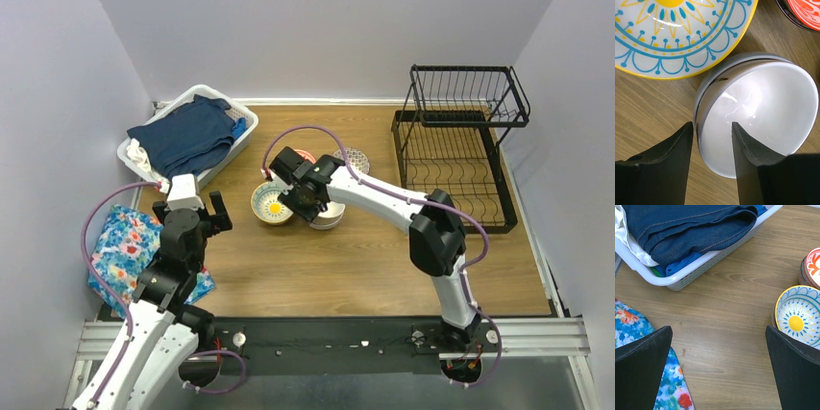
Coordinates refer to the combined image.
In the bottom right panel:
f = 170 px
The yellow-and-blue bowl @ [807, 317] sits 9.9 inches from the gripper's fingertips.
